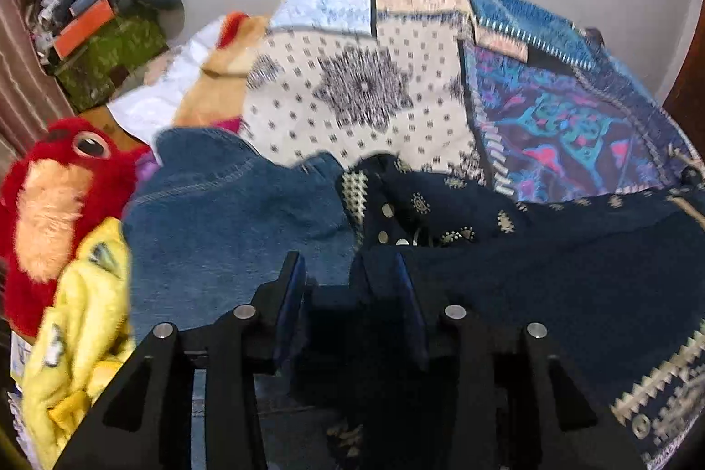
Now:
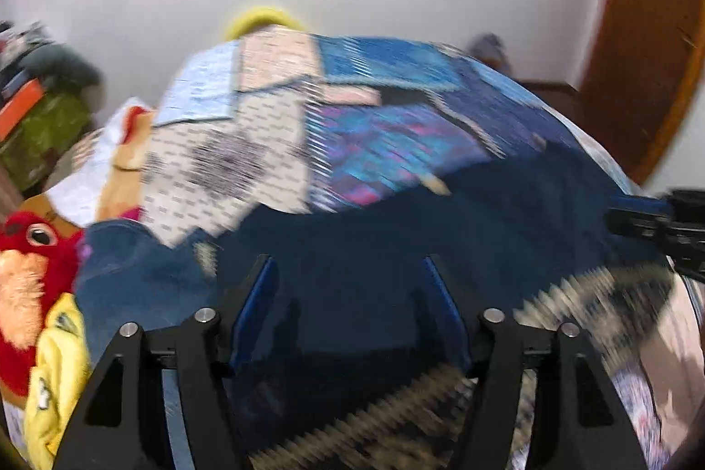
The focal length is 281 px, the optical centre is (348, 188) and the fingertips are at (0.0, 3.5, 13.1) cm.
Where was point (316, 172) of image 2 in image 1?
[473, 115]
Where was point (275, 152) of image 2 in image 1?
[424, 84]
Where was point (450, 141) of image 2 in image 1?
[611, 116]
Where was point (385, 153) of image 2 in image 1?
[554, 112]
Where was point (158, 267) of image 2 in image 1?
[264, 197]
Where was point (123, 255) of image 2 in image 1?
[209, 172]
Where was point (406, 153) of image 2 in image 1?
[574, 118]
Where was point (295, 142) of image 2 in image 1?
[449, 78]
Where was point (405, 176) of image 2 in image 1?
[579, 140]
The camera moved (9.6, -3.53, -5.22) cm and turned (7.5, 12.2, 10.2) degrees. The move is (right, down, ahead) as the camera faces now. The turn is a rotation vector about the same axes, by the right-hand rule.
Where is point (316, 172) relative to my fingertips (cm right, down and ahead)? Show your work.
Same point in image 1: (473, 115)
Lens distortion: too large to triangulate
Estimated depth ≈ 33.7 cm
Right of the camera = (x − centre x) × depth / focal length = (316 − 348) × 33.7 / 281 = -3.8 cm
Down from the camera = (y − centre y) × depth / focal length = (172 − 188) × 33.7 / 281 = -1.9 cm
Offset = (right, down, depth) − fingertips = (-3.8, -1.9, 33.7) − (0.0, 3.5, 13.1) = (-3.8, -5.4, 20.6) cm
Between the fingers? no
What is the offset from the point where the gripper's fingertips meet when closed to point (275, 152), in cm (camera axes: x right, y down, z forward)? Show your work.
Same point in image 1: (424, 84)
Lens distortion: too large to triangulate
Estimated depth ≈ 35.1 cm
Right of the camera ≈ -9.5 cm
Down from the camera ≈ -4.6 cm
Offset = (right, down, depth) − fingertips = (-9.5, -4.6, 35.1) − (0.0, 3.5, 13.1) = (-9.5, -8.1, 22.0) cm
Between the fingers? no
